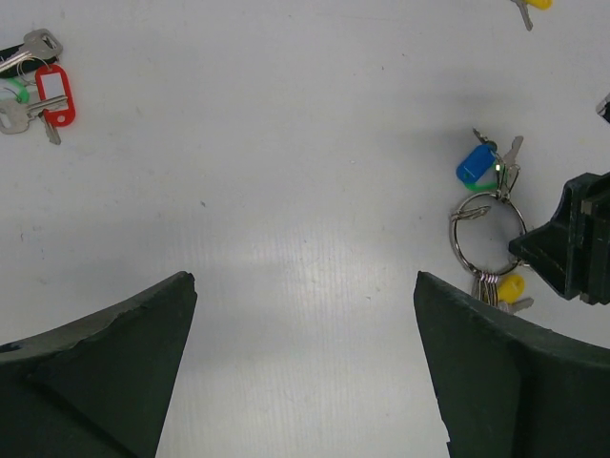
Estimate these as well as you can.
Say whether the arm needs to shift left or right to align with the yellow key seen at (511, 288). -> right
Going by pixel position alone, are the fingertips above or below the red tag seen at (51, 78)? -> below
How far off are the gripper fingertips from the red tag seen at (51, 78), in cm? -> 27.3 cm
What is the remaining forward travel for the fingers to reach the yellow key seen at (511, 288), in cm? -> 10.8 cm
